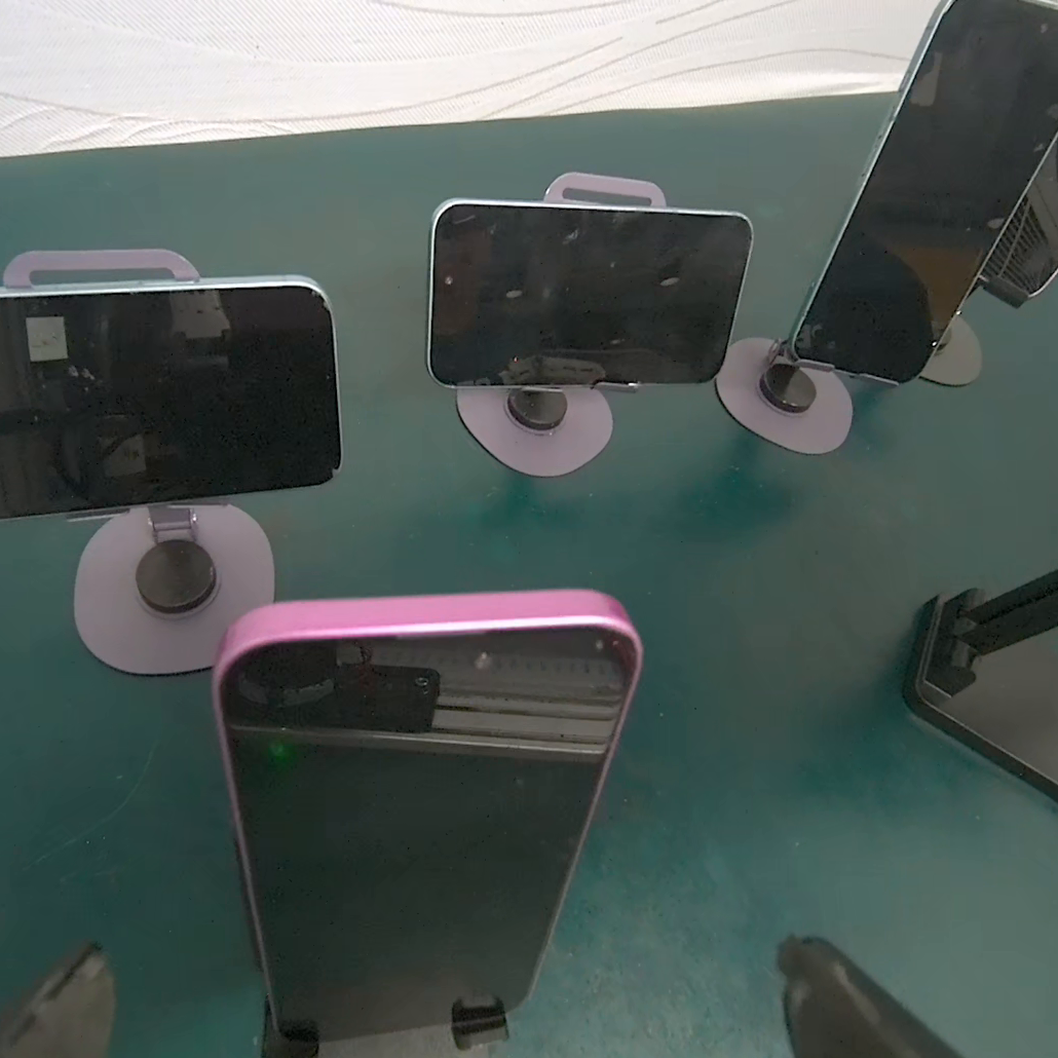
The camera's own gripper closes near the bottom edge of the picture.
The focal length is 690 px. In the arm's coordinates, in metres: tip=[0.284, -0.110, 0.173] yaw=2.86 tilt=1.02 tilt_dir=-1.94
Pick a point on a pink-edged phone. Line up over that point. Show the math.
Pink-edged phone: pixel (419, 725)
Spot straight below the gripper: (387, 1017)
Offset right in the picture ≈ -0.003 m
Offset up in the picture ≈ 0.038 m
Picture right, in the arm's axes = (cos(yaw), sin(yaw)) = (cos(2.86), sin(2.86)) = (-0.961, 0.278)
Picture up, in the arm's axes = (-sin(yaw), cos(yaw)) = (-0.278, -0.961)
Move = offset right × picture right + offset up × picture up = -0.003 × (-0.961, 0.278) + 0.038 × (-0.278, -0.961) = (-0.008, -0.037) m
Target = tip + move = (0.284, -0.110) + (-0.008, -0.037) = (0.276, -0.147) m
Length of the move = √((-0.008)² + (-0.037)²) = 0.038 m
Lined up before the move (within 0.02 m)? 0.038 ≥ 0.02, so no
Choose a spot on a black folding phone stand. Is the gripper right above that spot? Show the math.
Black folding phone stand: pixel (1022, 704)
Spot straight below the gripper: (387, 1017)
Offset right in the picture ≈ 0.300 m
Offset up in the picture ≈ 0.118 m
Picture right, in the arm's axes = (cos(yaw), sin(yaw)) = (cos(2.86), sin(2.86)) = (-0.961, 0.278)
Picture up, in the arm's axes = (-sin(yaw), cos(yaw)) = (-0.278, -0.961)
Move = offset right × picture right + offset up × picture up = 0.300 × (-0.961, 0.278) + 0.118 × (-0.278, -0.961) = (-0.321, -0.030) m
Target = tip + move = (0.284, -0.110) + (-0.321, -0.030) = (-0.037, -0.140) m
Length of the move = √((-0.321)² + (-0.030)²) = 0.322 m
Lined up (within 0.02 m)? 0.322 ≥ 0.02, so no
